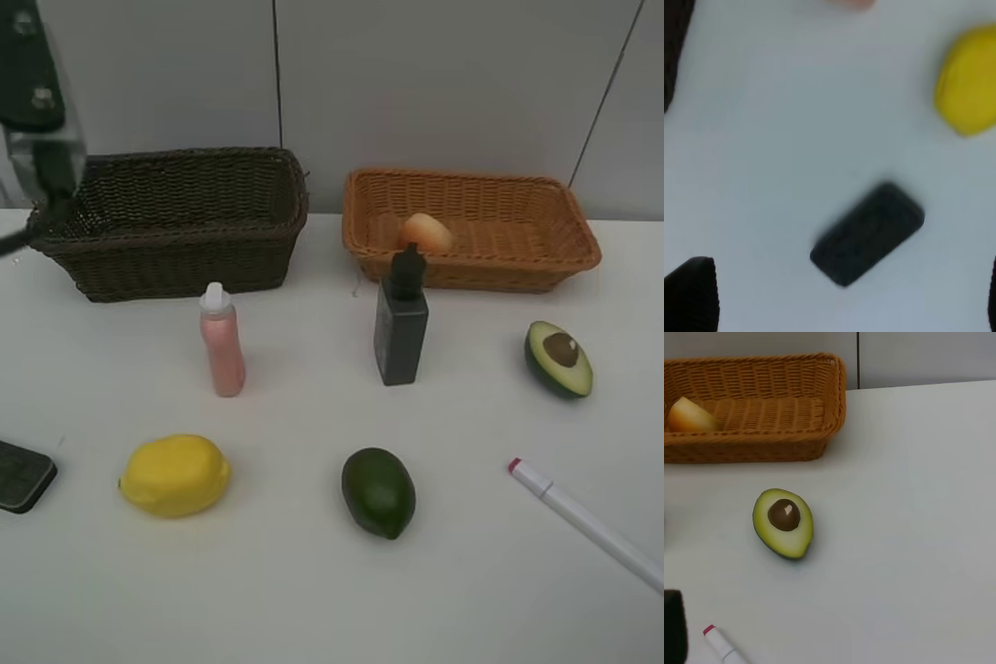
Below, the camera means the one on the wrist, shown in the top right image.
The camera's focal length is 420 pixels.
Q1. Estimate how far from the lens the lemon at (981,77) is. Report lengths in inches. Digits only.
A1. 11

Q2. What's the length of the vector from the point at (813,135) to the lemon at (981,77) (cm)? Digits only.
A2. 16

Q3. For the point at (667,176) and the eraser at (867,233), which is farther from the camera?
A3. point at (667,176)

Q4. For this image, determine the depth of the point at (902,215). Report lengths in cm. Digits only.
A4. 36

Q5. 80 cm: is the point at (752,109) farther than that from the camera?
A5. No.

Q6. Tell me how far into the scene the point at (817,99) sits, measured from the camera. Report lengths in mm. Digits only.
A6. 377

